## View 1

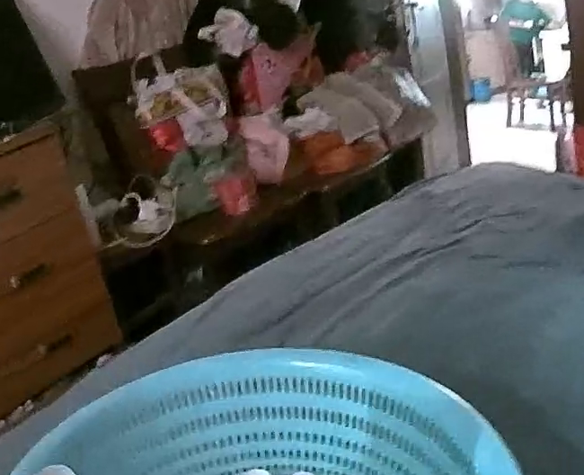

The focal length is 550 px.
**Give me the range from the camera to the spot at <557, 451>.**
0.43 m.

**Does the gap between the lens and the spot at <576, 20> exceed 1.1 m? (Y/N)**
Y.

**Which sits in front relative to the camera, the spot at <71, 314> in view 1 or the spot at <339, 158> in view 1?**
The spot at <71, 314> in view 1.

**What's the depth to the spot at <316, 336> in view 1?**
0.67 m.

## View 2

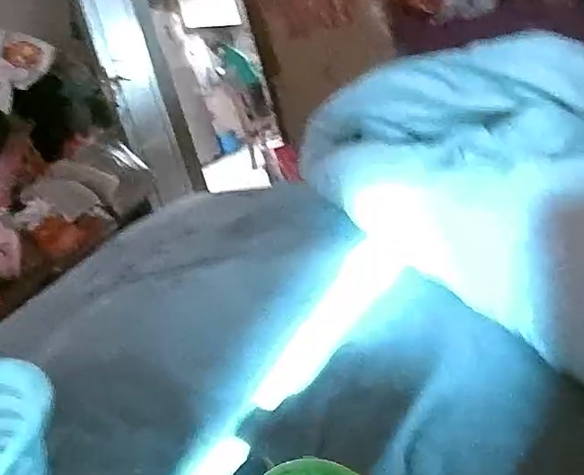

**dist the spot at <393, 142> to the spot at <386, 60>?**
0.77 m.

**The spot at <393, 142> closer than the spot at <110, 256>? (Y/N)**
Y.

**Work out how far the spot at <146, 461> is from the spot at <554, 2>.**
1.67 m.

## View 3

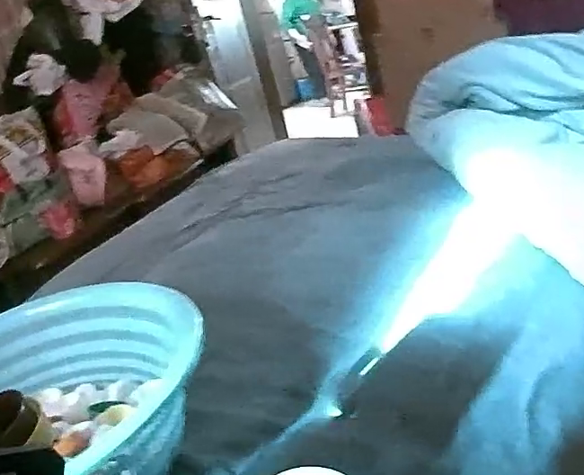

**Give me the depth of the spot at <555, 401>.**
0.42 m.

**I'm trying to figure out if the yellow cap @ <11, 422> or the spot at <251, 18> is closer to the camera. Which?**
The yellow cap @ <11, 422>.

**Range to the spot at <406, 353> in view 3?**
0.53 m.

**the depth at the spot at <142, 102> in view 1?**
1.54 m.

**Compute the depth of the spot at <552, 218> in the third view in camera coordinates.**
0.66 m.

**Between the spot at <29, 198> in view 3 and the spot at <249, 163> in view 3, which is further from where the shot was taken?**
The spot at <29, 198> in view 3.

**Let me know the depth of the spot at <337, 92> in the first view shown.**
1.87 m.

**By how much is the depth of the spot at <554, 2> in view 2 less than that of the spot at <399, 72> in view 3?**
0.27 m.

